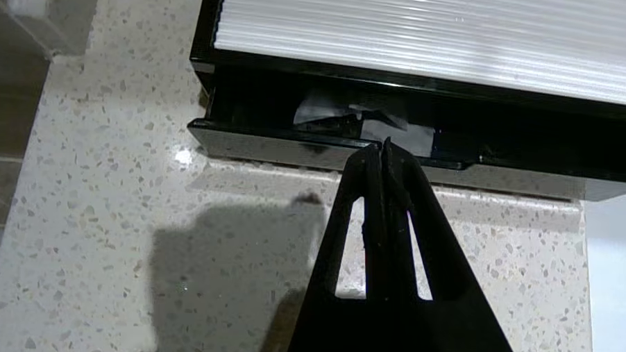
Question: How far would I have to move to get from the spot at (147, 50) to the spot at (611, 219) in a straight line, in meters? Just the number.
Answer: 0.378

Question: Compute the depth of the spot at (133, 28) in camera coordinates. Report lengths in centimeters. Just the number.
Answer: 27.9

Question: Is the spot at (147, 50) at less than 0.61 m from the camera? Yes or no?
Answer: Yes.

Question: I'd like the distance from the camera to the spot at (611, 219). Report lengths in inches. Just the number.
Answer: 14.4

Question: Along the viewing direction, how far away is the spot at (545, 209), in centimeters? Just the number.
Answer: 25.0

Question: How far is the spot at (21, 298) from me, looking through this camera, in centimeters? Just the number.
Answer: 23.8

